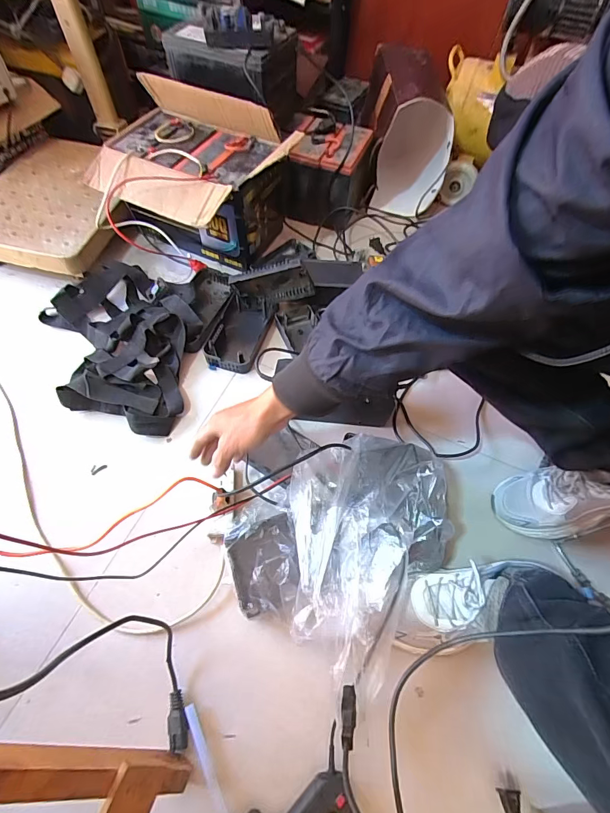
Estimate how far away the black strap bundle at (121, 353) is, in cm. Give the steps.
Edge pixels: (135, 266), (135, 433)
Real span ≈ 33.3 cm
Span in pixels = 433 − 266 = 167 px
Focal length ≈ 390 px
Depth = focal length × real span ÷ span in pixels = 390 × 33.3 ÷ 167 = 77.8 cm
